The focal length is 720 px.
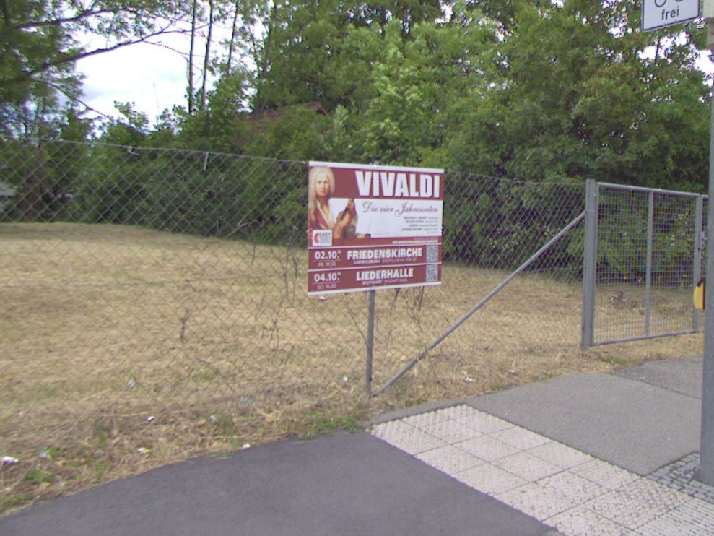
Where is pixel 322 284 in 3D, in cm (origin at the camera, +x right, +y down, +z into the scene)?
(-22, 10, 477)

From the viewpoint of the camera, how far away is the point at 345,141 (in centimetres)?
1651

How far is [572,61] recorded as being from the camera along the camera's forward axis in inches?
430

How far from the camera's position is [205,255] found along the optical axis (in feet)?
41.0

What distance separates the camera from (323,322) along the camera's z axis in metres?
7.57

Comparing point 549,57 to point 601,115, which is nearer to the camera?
point 601,115

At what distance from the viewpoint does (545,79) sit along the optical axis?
1110 cm

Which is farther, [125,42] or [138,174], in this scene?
[138,174]

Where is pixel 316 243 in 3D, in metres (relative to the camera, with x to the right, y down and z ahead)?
(-0.26, -0.15, 4.70)

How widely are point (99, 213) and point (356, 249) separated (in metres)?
21.3

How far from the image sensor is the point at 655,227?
7.11m

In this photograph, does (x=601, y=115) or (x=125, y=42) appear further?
(x=125, y=42)

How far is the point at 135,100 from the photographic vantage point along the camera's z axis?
26.0m

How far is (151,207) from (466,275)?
42.4 ft

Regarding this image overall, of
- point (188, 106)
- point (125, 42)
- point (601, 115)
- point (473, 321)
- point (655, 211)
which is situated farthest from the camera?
point (188, 106)

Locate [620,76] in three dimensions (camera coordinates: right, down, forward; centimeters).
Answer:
(372, -259, 968)

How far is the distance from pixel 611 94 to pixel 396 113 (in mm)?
5938

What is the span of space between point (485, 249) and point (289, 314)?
5064mm

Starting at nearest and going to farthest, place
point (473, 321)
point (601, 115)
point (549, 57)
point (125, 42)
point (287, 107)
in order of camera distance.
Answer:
point (473, 321) → point (601, 115) → point (549, 57) → point (125, 42) → point (287, 107)

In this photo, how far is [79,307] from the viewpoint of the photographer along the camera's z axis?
7.82m

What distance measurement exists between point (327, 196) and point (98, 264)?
7.15m

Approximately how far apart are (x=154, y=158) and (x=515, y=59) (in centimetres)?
1800

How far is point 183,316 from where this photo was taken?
7.52 metres
